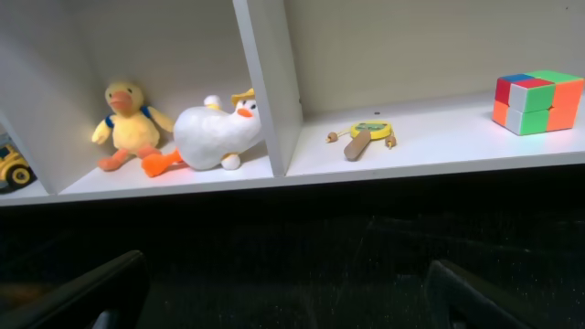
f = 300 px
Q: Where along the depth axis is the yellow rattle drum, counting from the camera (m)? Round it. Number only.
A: 0.35
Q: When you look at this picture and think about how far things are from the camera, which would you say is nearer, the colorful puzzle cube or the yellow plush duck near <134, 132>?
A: colorful puzzle cube
